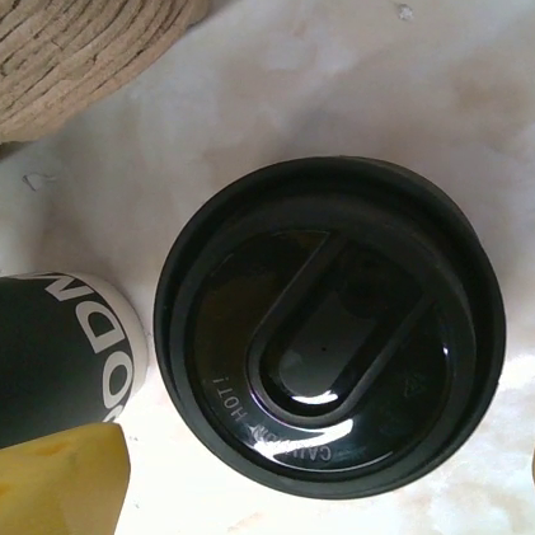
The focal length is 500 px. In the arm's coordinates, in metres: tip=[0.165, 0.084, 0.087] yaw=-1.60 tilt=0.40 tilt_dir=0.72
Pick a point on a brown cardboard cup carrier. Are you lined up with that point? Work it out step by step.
Brown cardboard cup carrier: pixel (50, 23)
Where the gripper would land: (357, 398)
Gap right in the picture ≈ -0.058 m
Gap up in the picture ≈ 0.080 m
Picture right, in the arm's axes = (cos(yaw), sin(yaw)) = (cos(-1.60), sin(-1.60)) = (-0.029, -1.000)
Picture up, in the arm's axes = (-sin(yaw), cos(yaw)) = (1.000, -0.029)
Move = gap right × picture right + gap up × picture up = -0.058 × (-0.029, -1.000) + 0.080 × (1.000, -0.029) = (0.082, 0.056) m
Goal = tip + move = (0.165, 0.084) + (0.082, 0.056) = (0.247, 0.140) m
Length of the move = √(0.082² + 0.056²) = 0.099 m
Lined up (within 0.02 m)? 0.099 ≥ 0.02, so no
